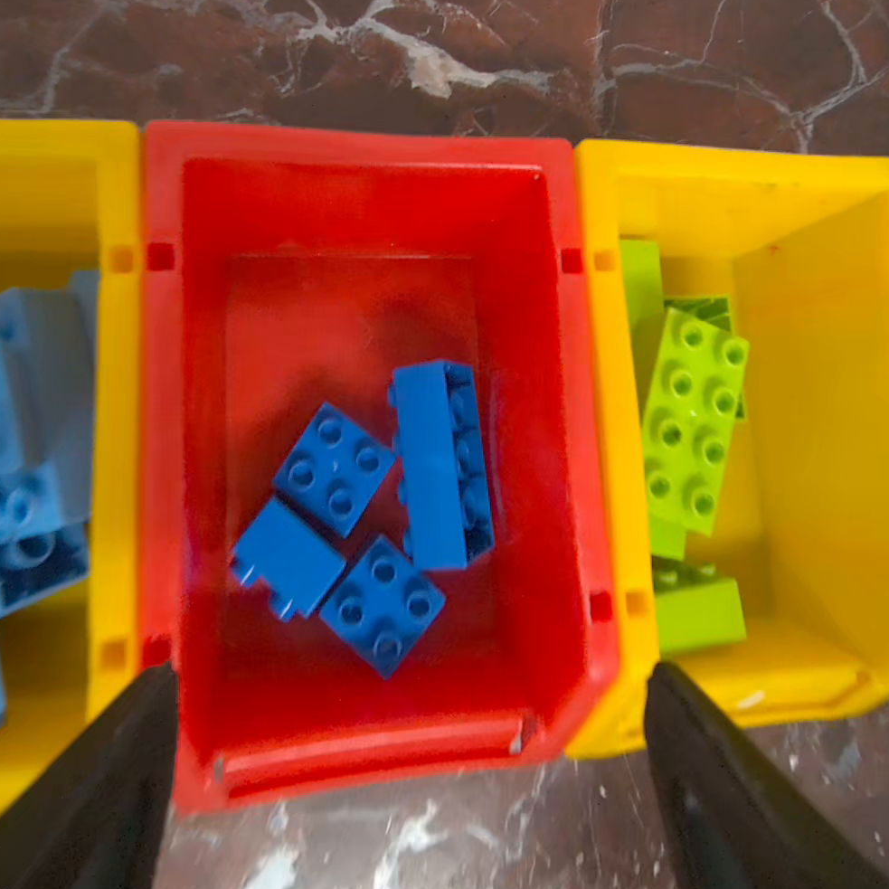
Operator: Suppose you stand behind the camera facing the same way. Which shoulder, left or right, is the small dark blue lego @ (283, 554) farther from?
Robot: Right.
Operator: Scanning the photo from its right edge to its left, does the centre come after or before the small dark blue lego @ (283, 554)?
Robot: Before.
